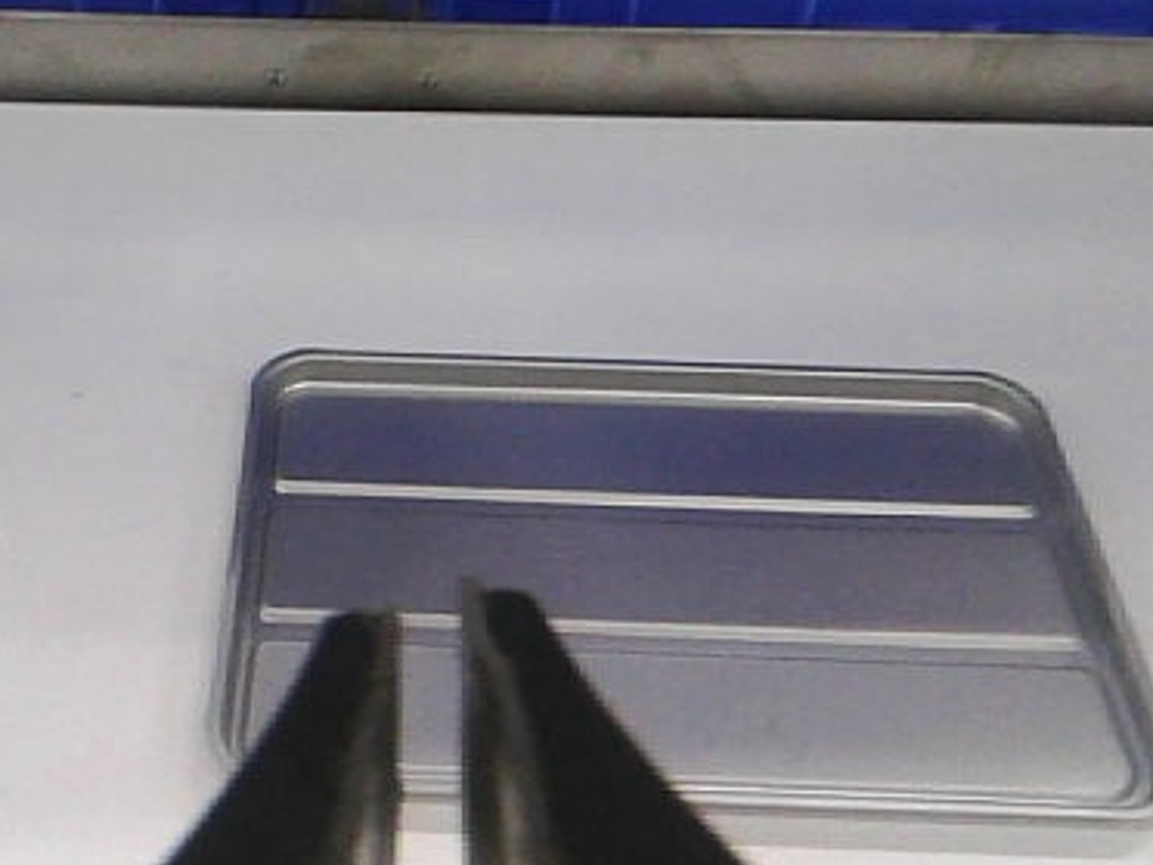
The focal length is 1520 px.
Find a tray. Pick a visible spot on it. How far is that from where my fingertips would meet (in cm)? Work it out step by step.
Where the fingertips would meet: at (442, 719), depth ~ 11.7 cm
Tray: at (829, 584), depth ~ 41.6 cm
Ahead = object depth - fingertip depth = 41.6 - 11.7 = 29.9 cm
Right of the fingertips ~ 11.3 cm
Down from the fingertips ~ 4.5 cm
Distance = sqrt(ahead**2 + right**2 + down**2) = sqrt(29.9**2 + 11.3**2 + 4.5**2) = 32.3 cm
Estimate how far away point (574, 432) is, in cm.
45.4
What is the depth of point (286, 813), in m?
0.083
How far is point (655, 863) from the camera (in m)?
0.077
